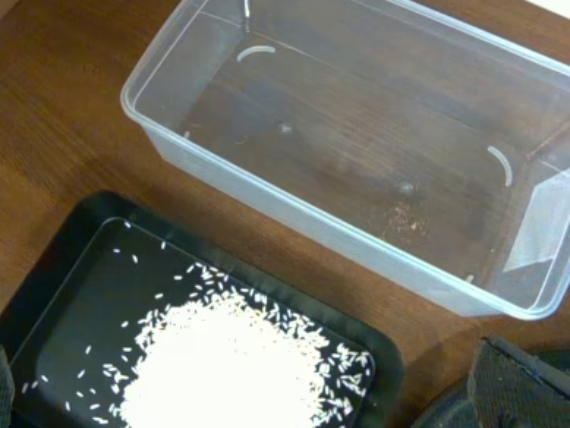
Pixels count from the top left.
### Find the depth of pixel (431, 203).
A: 420 mm B: 768 mm
A

### is the camera less than 200 mm away from pixel (393, 30)
A: No B: Yes
A

### If I'm looking through this camera, how far away is pixel (71, 44)?
A: 869 mm B: 456 mm
B

### With pixel (53, 246) as zero, what's the depth of pixel (463, 112)?
A: 83 mm B: 30 mm C: 50 mm
A

### Can you tell how far pixel (38, 224) is from the camera?
A: 394 mm B: 802 mm C: 1633 mm D: 194 mm
A

### From where this photo was taken, how far away is pixel (186, 6)?
A: 357 mm B: 168 mm
A

### How far would I have to move to get from pixel (393, 30) to pixel (431, 203) in a straight line?
A: 89 mm B: 54 mm C: 148 mm
C

